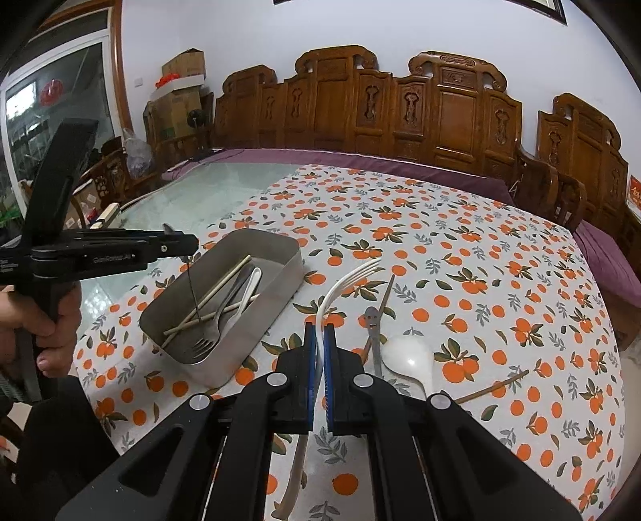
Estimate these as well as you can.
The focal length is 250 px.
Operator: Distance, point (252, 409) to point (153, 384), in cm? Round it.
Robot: roughly 25 cm
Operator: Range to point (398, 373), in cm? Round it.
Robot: Approximately 23 cm.
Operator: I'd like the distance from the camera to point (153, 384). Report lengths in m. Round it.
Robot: Point (153, 384) sits about 0.22 m away.
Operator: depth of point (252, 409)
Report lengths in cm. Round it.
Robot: Close to 6 cm.
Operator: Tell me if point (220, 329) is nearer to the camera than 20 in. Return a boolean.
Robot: true
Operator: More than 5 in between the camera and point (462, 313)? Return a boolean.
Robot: true
